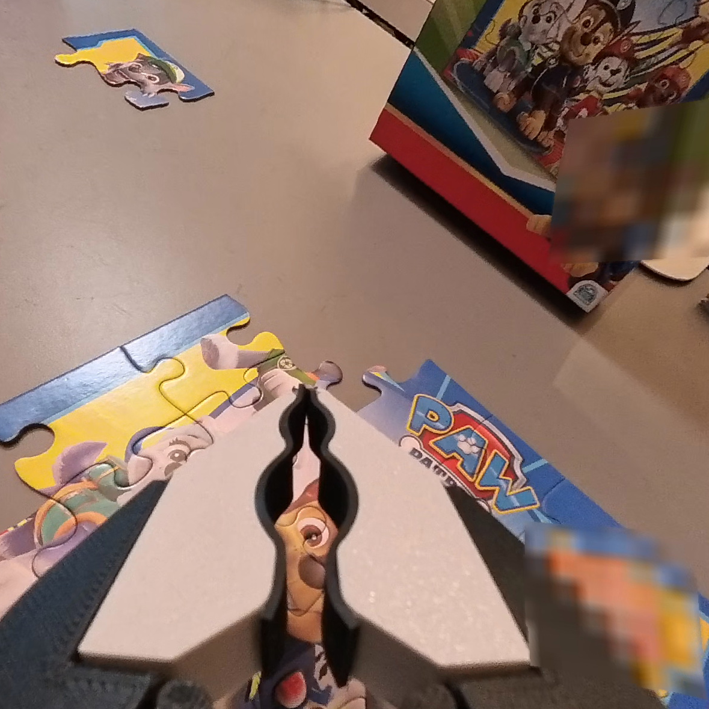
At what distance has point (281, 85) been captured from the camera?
0.394 meters

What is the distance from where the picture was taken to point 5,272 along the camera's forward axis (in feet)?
0.698

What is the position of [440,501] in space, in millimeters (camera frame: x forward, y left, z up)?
(89, -16, -29)

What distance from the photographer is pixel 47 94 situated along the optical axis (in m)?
0.305

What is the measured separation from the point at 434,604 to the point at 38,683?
5.4 centimetres

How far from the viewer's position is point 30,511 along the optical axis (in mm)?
151

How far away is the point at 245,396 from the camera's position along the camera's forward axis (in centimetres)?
20.8

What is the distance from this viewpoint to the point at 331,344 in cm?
24.2

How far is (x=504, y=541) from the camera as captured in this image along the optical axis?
8.1 cm

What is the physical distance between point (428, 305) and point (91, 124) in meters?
0.225

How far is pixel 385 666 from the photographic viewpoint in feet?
0.208

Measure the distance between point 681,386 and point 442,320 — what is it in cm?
14.6

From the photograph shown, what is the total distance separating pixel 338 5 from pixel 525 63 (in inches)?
11.84

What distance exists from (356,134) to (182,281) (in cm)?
20.0

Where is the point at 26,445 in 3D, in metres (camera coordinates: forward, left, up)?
(0.166, 0.123, -0.035)

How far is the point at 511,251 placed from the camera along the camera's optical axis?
1.038 ft

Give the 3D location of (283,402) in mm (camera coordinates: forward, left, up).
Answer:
(121, 19, -13)
